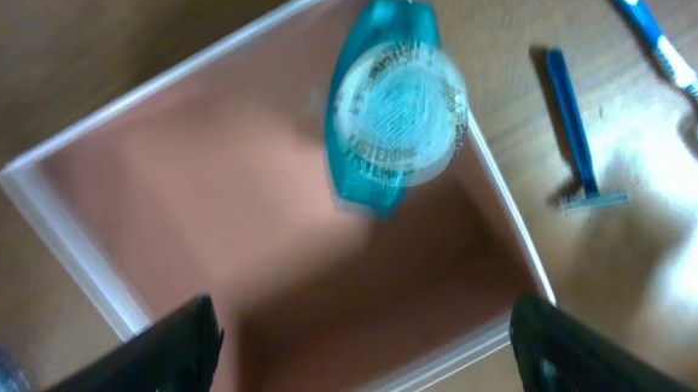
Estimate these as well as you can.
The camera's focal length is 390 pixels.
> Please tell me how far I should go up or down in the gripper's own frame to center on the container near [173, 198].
2.4 inches down.
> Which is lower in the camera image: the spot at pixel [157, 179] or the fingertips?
The fingertips.
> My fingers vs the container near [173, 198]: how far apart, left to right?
5.4 inches to the left.
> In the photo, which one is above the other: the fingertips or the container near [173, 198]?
The container near [173, 198].
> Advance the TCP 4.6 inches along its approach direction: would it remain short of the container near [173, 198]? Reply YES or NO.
YES.
